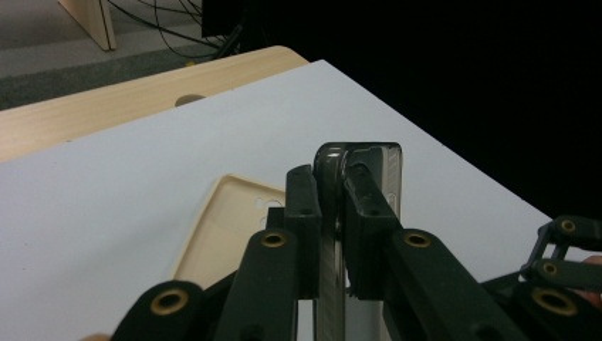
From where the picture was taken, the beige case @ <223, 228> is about 28.2 cm away.
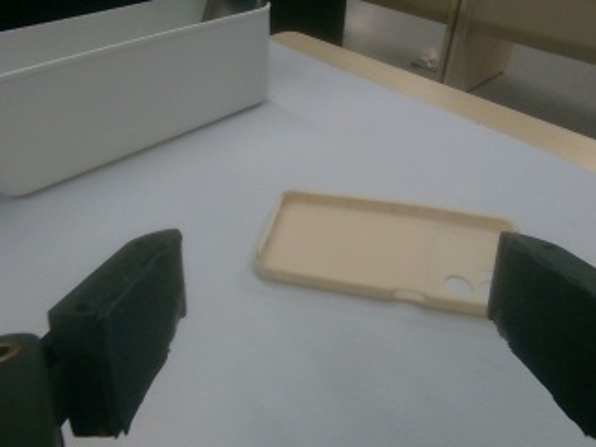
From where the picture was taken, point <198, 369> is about 21.4 cm away.
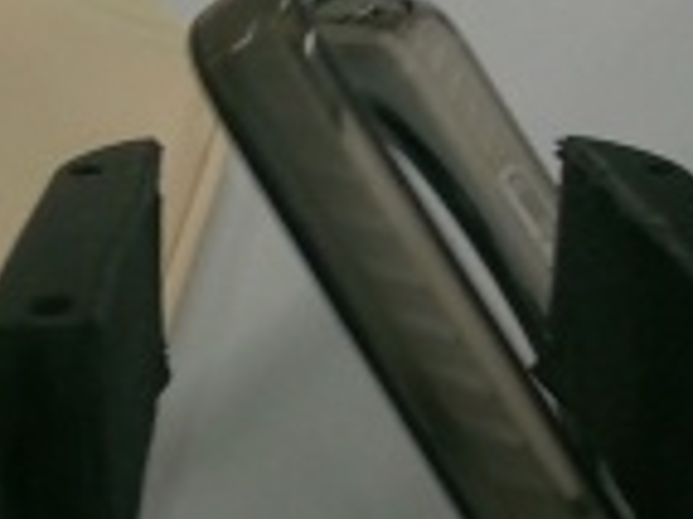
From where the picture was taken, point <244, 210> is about 23.5 cm away.
